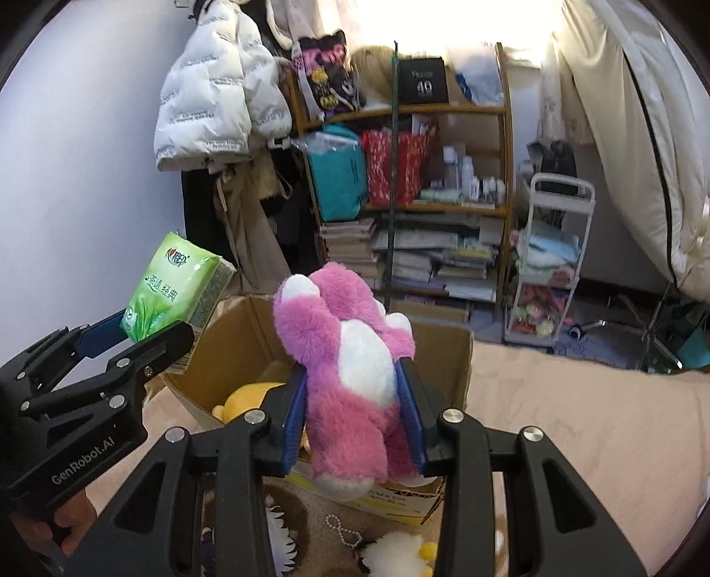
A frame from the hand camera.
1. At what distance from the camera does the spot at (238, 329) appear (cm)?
28.9 centimetres.
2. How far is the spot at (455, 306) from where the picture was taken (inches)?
39.3 inches or so.
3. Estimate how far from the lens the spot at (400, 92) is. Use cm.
Approximately 64.6 centimetres.
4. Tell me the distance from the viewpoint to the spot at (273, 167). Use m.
It's 0.926 metres away.
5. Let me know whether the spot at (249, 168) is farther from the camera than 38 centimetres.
yes
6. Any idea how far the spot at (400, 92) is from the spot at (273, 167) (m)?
Around 0.540 metres.
